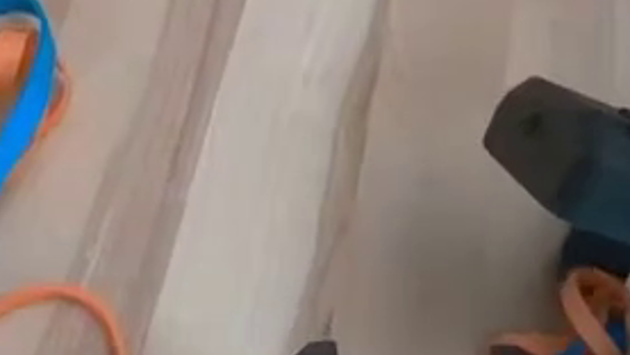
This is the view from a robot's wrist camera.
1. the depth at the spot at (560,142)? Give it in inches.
roughly 5.8 in
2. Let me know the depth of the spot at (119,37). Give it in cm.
roughly 21.9 cm
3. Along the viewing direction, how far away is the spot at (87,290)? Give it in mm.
roughly 185 mm
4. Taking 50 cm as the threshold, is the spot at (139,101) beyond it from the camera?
no
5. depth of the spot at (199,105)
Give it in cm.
roughly 21.8 cm
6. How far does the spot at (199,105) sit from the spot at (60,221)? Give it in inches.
roughly 2.1 in
